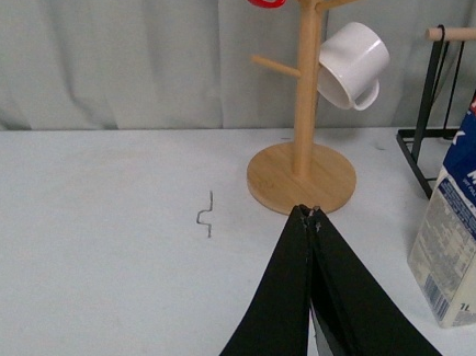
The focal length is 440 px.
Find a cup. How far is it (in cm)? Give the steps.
Pixel: (354, 56)
Endpoints: (337, 107), (365, 25)
Size in pixels = sqrt((365 - 337)^2 + (107 - 25)^2) = 87 px
True size ≈ 9.0 cm
Distance = focal length * true size / size in pixels = 440 * 9.0 / 87 = 45.5 cm
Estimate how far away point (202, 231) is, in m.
0.442
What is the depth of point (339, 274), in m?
0.076
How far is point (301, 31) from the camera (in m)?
0.409
